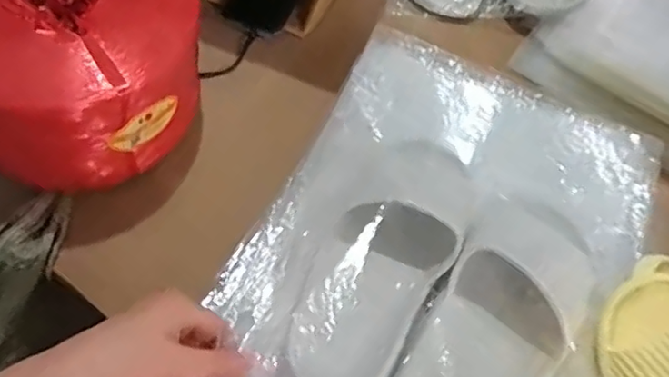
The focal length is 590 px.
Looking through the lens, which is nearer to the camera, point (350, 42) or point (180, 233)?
point (180, 233)

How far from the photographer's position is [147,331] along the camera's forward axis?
0.392 meters

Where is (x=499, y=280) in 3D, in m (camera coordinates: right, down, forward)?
(0.127, 0.071, 0.489)

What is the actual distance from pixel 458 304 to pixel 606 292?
147 millimetres

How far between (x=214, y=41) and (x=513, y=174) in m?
0.367

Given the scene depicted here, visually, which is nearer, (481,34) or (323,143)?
(323,143)

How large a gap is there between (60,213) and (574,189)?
497 millimetres

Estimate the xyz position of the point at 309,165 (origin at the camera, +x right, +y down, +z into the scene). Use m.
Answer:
(-0.026, -0.022, 0.567)

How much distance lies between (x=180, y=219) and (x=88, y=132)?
117 mm

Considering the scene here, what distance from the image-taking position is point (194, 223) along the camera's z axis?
536 mm

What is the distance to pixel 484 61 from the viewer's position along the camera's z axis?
71.3 centimetres

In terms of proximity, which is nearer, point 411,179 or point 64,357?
point 64,357

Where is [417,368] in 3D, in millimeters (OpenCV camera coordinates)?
(61, 138, 473)

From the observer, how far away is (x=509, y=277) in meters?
0.487

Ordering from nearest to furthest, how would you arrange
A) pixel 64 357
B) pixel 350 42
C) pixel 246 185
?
pixel 64 357 < pixel 246 185 < pixel 350 42

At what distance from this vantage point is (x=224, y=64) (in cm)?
67.9

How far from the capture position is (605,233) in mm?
594

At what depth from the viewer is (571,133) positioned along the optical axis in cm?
66.0

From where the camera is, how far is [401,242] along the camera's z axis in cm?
53.2

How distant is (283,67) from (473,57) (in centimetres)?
22.6

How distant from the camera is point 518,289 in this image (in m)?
0.486

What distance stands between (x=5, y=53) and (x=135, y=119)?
0.185m

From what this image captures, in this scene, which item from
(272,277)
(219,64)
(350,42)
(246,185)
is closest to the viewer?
(272,277)
